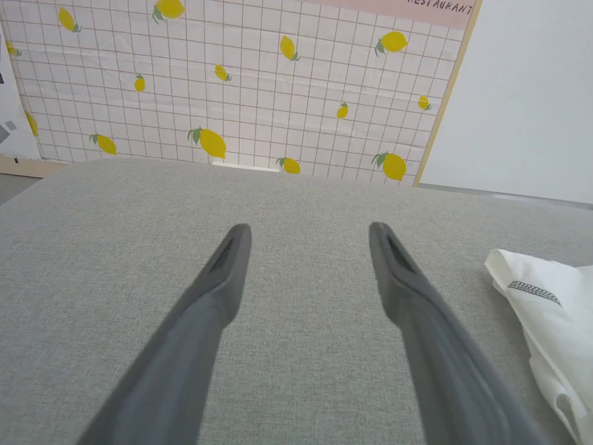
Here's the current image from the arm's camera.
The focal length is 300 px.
**Question:** distance camera the spot at (442, 176)
a. 784 mm
b. 1785 mm
c. 1183 mm
d. 519 mm
**Answer:** c.

**Question:** Work out how much farther the spot at (577, 136) lies from the camera than the spot at (29, 215) does.
a. 528 mm
b. 369 mm
c. 1083 mm
d. 756 mm
**Answer:** d.

**Question:** depth of the spot at (256, 120)
a. 915 mm
b. 490 mm
c. 262 mm
d. 1711 mm
**Answer:** a.

**Question:** Depth check: is the spot at (500, 115) in front of the spot at (6, 314) from the camera's point of view?
a. No
b. Yes
**Answer:** a.

